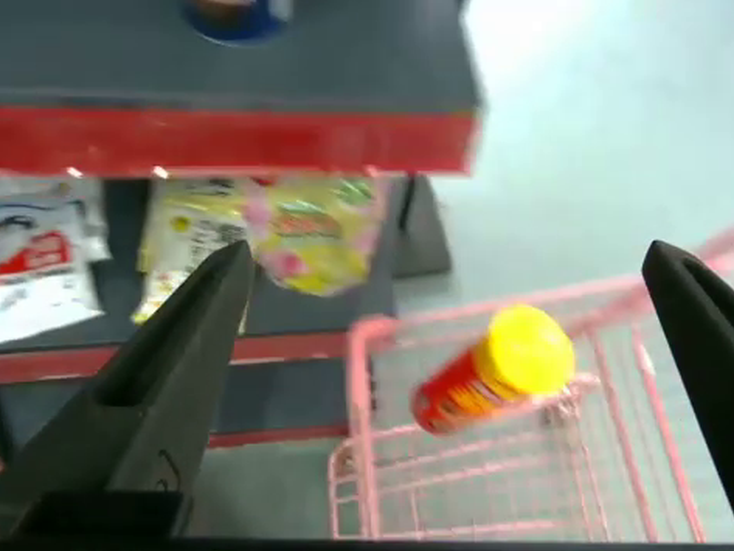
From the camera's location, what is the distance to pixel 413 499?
1.029 meters

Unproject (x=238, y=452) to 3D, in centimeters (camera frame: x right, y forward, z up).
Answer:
(-26.0, 107.8, -36.7)

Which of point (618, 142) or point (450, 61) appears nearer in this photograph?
point (450, 61)

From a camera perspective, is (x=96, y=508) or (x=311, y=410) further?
(x=311, y=410)

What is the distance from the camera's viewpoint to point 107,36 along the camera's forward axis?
1.056 feet

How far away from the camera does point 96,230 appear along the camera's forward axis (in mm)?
694

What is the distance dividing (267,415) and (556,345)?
29.37 inches

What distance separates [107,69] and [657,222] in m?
1.610

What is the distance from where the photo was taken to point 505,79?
173.0cm

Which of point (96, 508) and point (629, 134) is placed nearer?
point (96, 508)

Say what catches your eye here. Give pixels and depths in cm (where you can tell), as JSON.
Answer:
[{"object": "yellow lid", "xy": [503, 368], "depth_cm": 37.5}, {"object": "pink wire cart", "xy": [564, 461]}]

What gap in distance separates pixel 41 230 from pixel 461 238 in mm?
1017

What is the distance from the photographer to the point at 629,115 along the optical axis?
1.718 m

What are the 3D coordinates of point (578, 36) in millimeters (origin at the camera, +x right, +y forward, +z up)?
(802, 1866, 903)

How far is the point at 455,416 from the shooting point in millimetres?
488

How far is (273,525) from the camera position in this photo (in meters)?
1.041

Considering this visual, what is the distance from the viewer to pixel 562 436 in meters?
1.117

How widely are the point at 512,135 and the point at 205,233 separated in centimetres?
121.9
